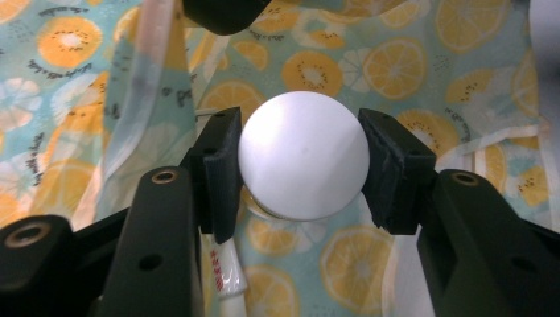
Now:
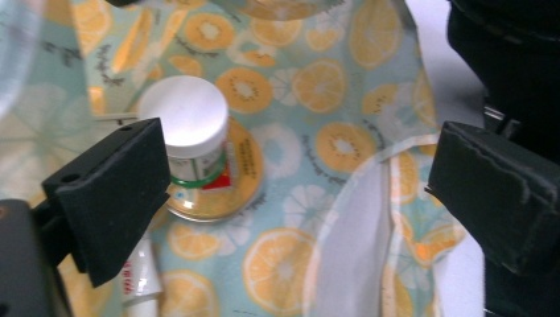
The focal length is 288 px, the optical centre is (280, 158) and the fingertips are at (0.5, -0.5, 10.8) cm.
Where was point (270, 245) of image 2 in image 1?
[346, 243]
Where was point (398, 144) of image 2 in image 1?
[487, 137]
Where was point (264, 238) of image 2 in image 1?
[340, 235]
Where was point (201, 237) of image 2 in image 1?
[278, 233]
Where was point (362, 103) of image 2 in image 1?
[447, 91]
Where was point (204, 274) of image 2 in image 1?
[282, 269]
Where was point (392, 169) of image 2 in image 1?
[477, 163]
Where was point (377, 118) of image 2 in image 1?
[463, 107]
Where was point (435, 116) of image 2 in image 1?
[538, 105]
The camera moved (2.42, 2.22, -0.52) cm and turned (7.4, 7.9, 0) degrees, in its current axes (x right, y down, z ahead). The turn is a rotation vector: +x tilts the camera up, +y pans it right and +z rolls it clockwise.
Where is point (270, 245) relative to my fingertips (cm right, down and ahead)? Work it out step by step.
In image 1: (346, 243)
Lens distortion: small
Corrected for the turn = (346, 243) rotated by (-7.4, -7.9, 0) degrees = (307, 283)
Disparity in y = 283 - 245 = 38 px
Pixels from centre = 283 - 158 = 125 px
Depth = (focal length * move down - pixels from centre * move ahead) / disparity = (288 * 2.22 - 125 * (-0.52)) / 38 = (639.36 - (-65)) / 38 = 704.36 / 38 = 18.5 cm
Right of the camera = (x - centre x) * depth / focal length = (270 - 280) * 18.5 / 288 = -0.6 cm
Down from the camera = (y - centre y) * depth / focal length = (245 - 158) * 18.5 / 288 = 5.6 cm
Offset = (right, down, depth) - fingertips = (-0.6, 5.6, 18.5) - (0.5, -0.5, 10.8) = (-1.1, 6.1, 7.7) cm
Between the fingers? no
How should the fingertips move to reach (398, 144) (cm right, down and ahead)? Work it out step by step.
In image 1: (487, 137)
Lens distortion: small
Corrected for the turn = (487, 137) rotated by (-7.4, -7.9, 0) degrees = (432, 175)
Disparity in x = 432 - 398 = 34 px
Pixels from centre = 432 - 280 = 152 px
Depth = (focal length * move right - pixels from centre * move ahead) / disparity = (288 * 2.42 - 152 * (-0.52)) / 34 = (696.96 - (-79.04)) / 34 = 776 / 34 = 22.8 cm
Right of the camera = (x - centre x) * depth / focal length = (398 - 280) * 22.8 / 288 = 9.3 cm
Down from the camera = (y - centre y) * depth / focal length = (144 - 158) * 22.8 / 288 = -1.1 cm
Offset = (right, down, depth) - fingertips = (9.3, -1.1, 22.8) - (0.5, -0.5, 10.8) = (8.8, -0.6, 12.0) cm
Between the fingers? no
